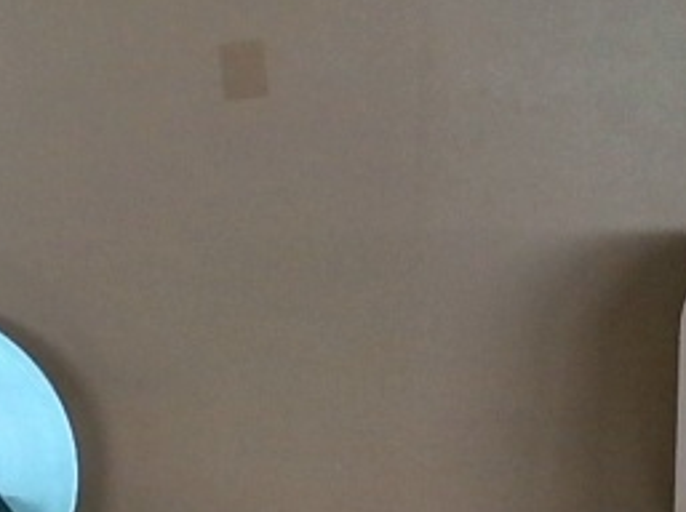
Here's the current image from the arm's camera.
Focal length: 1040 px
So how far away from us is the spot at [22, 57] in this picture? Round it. 22 inches
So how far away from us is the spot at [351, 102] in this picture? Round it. 22 inches
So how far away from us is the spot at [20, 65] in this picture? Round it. 22 inches
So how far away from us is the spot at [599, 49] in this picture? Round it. 22 inches
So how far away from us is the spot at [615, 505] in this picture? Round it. 22 inches
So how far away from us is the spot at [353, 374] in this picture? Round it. 22 inches
